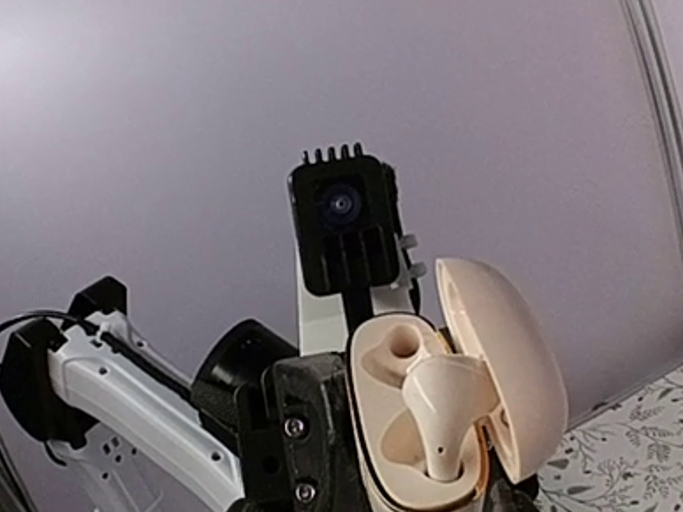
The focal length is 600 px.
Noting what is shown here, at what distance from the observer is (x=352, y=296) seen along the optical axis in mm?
222

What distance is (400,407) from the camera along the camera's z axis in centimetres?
11.3

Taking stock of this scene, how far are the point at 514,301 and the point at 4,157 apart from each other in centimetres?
66.8

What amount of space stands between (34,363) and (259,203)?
0.365m

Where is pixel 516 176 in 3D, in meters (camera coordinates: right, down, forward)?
(0.220, -0.098, 0.727)

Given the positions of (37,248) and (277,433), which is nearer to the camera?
(277,433)

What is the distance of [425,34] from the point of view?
66.9 centimetres

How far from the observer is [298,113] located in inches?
26.16

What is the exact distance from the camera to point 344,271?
0.217 metres

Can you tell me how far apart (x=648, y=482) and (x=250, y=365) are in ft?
1.744

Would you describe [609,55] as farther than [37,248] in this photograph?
Yes

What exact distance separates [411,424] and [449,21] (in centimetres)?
65.2

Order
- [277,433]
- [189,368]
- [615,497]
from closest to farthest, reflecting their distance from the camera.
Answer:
[277,433] → [615,497] → [189,368]

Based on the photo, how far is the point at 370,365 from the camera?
12.6 centimetres

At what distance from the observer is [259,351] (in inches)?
11.56

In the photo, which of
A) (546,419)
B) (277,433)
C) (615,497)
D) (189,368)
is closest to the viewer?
(546,419)

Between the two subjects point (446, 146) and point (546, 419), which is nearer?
point (546, 419)

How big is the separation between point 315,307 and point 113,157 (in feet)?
1.611

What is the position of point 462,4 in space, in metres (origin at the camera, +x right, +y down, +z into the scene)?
(0.144, -0.302, 0.668)

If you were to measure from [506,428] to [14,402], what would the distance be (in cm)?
40.1

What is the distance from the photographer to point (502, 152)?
0.716 meters

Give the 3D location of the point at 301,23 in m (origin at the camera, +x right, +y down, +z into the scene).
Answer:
(-0.047, -0.262, 0.643)

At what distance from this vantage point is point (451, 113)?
69.5 cm
